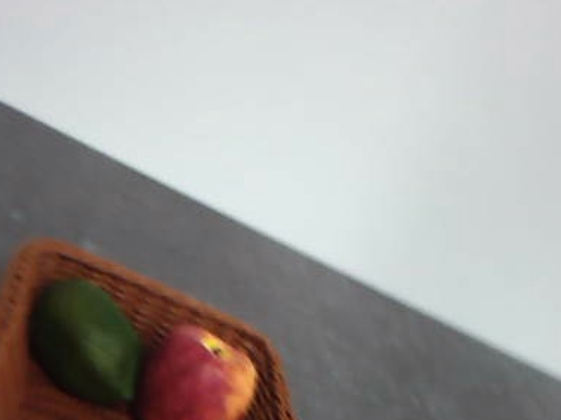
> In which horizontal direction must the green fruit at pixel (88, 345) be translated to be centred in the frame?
Right
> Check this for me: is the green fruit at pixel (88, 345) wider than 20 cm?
No
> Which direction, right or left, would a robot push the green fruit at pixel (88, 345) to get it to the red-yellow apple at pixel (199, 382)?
Right
